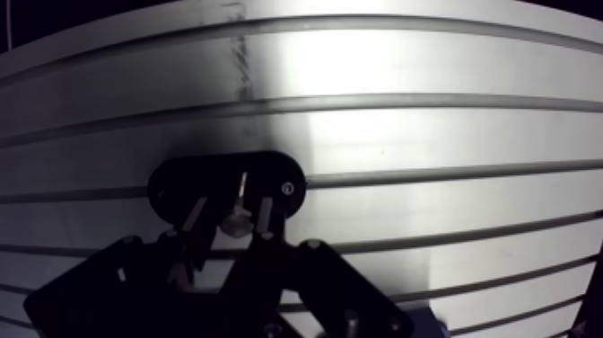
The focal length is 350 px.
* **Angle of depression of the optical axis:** 74°
